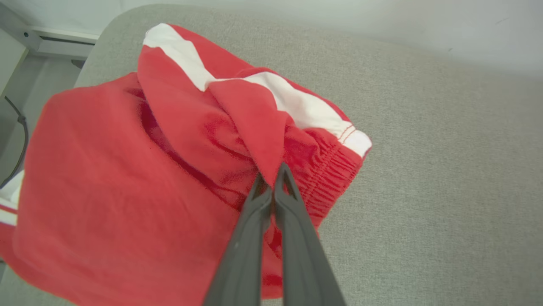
sensor-to-spot at pixel (x=175, y=80) distance: 0.169 metres
camera-to-spot at pixel (x=488, y=48) distance: 0.398 metres
estimated depth of the spot at pixel (x=375, y=232): 0.196 metres
lens-to-spot at pixel (x=423, y=97) distance: 0.255 metres
farther item, the spot at pixel (x=402, y=220) vs the spot at pixel (x=454, y=96): the spot at pixel (x=454, y=96)
camera-to-spot at pixel (x=375, y=126) distance: 0.229 metres
the spot at pixel (x=175, y=80) distance from the spot at pixel (x=402, y=220): 0.247 metres
